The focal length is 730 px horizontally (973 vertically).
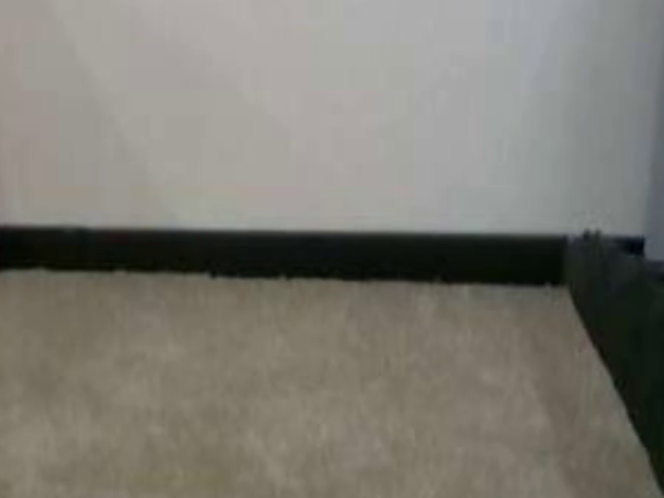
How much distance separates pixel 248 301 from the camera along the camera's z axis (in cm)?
89.6

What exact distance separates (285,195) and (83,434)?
0.355 meters

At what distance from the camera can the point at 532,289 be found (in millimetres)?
930

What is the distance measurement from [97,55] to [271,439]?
442mm

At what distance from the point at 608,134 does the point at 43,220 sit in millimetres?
705

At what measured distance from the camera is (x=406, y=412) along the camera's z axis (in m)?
0.731

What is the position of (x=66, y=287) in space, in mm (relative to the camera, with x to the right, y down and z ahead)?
(-353, 38, 912)

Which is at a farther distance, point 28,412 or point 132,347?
point 132,347

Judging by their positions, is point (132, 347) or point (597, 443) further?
point (132, 347)

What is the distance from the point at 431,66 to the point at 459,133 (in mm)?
69

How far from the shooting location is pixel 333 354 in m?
0.807

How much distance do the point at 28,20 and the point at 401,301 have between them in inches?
21.18

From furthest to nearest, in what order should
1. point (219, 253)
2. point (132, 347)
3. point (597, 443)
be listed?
point (219, 253) > point (132, 347) > point (597, 443)

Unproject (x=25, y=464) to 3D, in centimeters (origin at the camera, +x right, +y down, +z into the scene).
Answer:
(-28.7, 15.2, 63.8)

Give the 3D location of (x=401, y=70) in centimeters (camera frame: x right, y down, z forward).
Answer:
(7.6, -15.7, 87.6)

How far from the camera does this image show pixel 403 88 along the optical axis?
882 mm

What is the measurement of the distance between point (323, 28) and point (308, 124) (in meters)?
0.088

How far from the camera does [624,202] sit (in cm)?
90.7

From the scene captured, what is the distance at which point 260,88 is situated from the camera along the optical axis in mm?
886

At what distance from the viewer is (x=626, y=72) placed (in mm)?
871

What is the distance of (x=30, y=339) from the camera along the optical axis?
0.807 m

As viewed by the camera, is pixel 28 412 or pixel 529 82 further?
pixel 529 82

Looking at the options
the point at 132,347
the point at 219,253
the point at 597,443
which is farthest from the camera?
the point at 219,253
